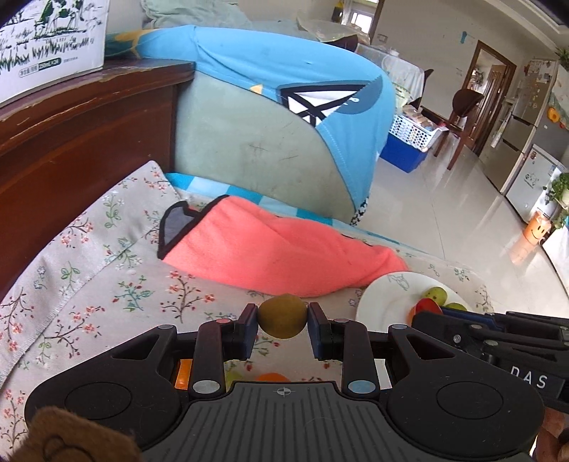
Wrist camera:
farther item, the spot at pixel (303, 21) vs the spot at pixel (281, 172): the spot at pixel (303, 21)
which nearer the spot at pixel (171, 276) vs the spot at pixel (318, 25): the spot at pixel (171, 276)
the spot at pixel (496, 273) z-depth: 1.01 m
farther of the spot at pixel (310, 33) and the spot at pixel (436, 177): the spot at pixel (436, 177)
